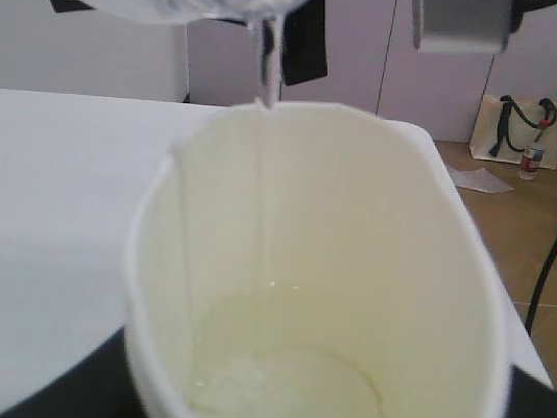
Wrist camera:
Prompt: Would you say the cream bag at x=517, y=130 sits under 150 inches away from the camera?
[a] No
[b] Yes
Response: b

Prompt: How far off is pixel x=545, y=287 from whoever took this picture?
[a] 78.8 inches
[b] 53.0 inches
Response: b

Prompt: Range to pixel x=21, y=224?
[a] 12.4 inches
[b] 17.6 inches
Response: a

